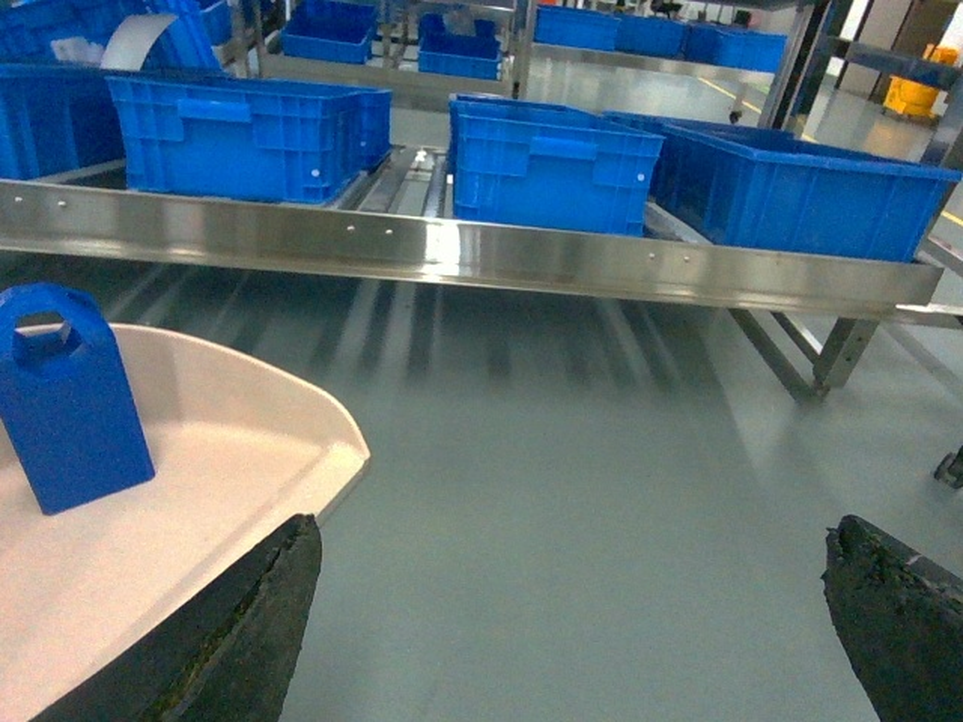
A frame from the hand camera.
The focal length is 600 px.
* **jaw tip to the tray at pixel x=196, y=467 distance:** 239 mm
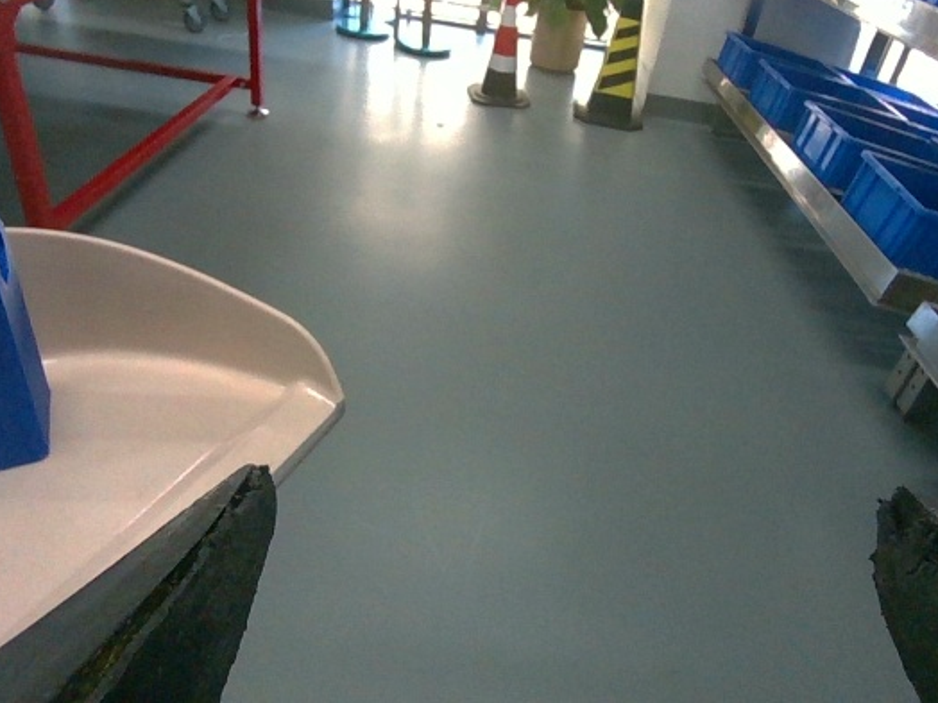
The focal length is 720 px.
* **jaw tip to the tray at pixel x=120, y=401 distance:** 249 mm
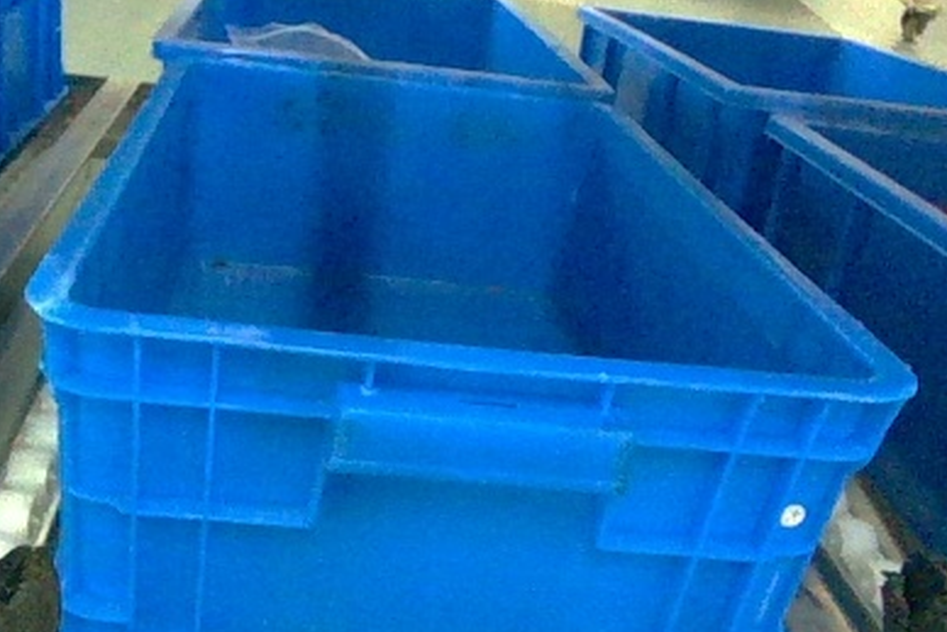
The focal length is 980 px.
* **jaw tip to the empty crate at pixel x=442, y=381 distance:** 234 mm
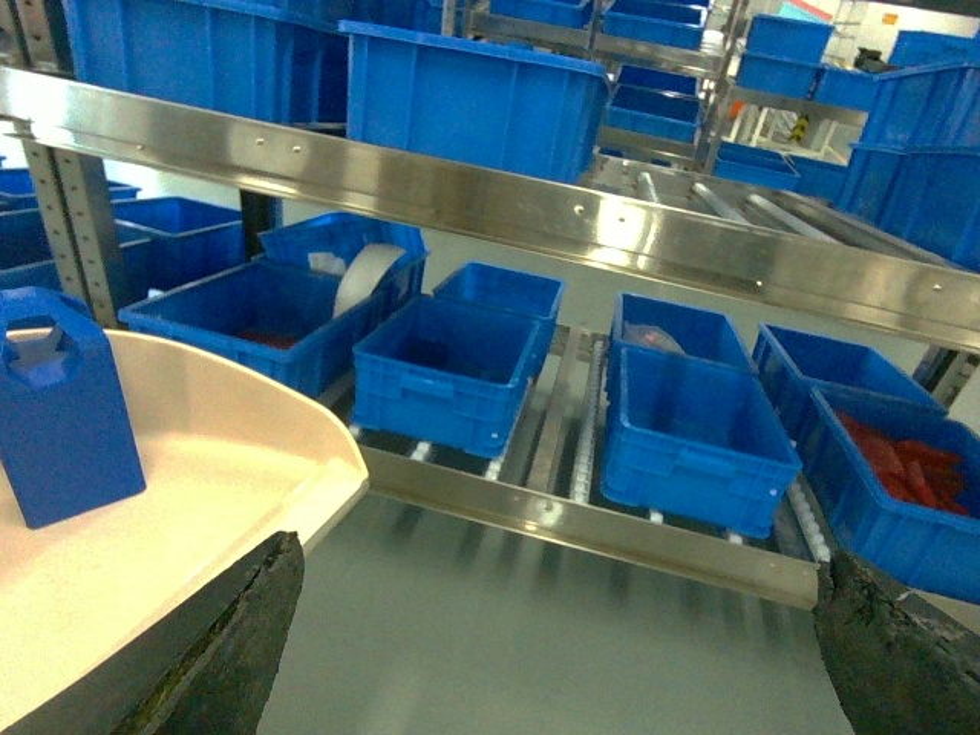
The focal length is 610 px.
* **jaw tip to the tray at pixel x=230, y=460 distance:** 248 mm
